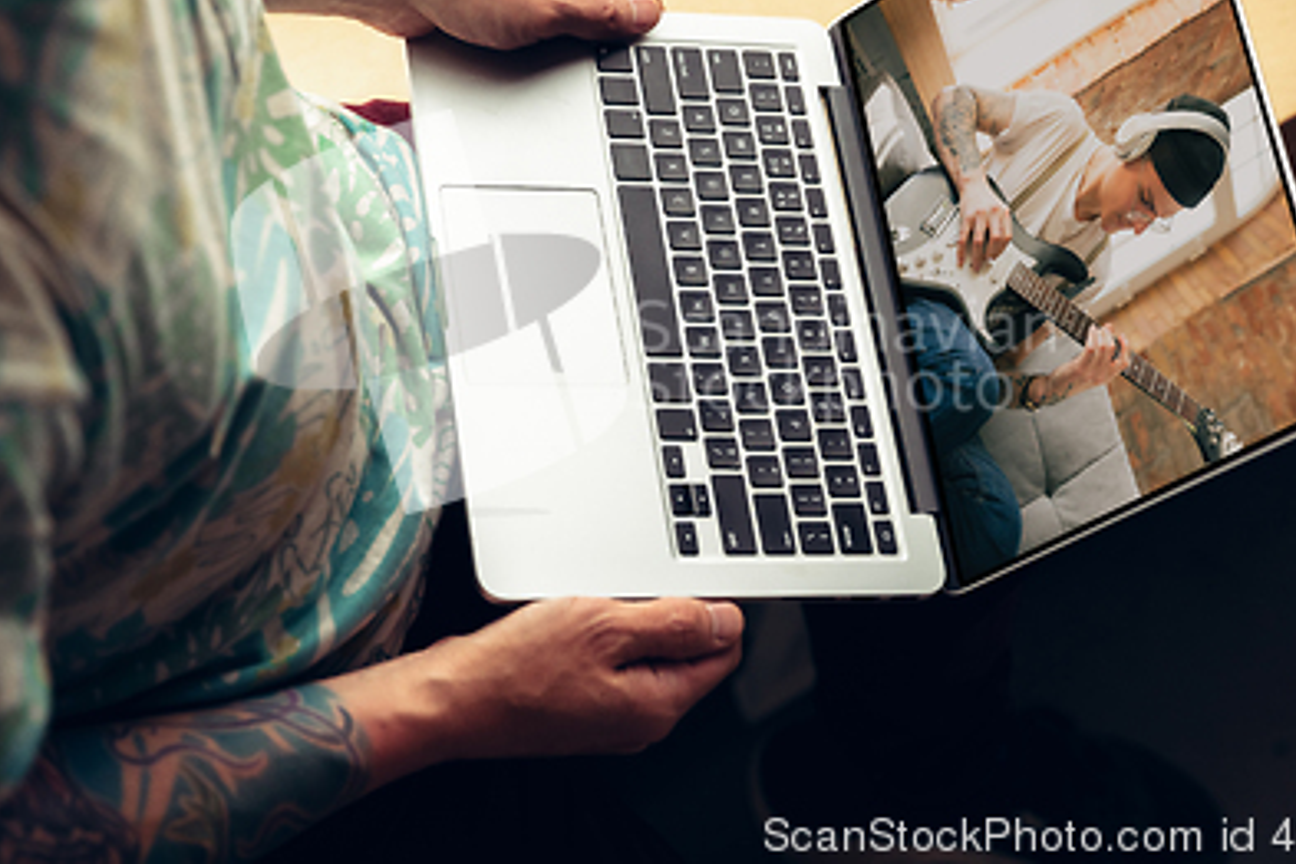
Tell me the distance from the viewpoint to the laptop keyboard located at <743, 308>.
Its depth is about 777 millimetres.

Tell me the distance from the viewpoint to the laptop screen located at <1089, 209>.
Its depth is about 733 millimetres.

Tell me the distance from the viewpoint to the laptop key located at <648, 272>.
Its depth is about 773 millimetres.

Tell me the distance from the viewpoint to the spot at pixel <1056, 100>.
Its depth is about 760 millimetres.

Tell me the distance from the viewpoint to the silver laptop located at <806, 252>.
Its depth is about 801 millimetres.

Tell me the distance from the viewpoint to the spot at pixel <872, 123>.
Its depth is about 825 millimetres.

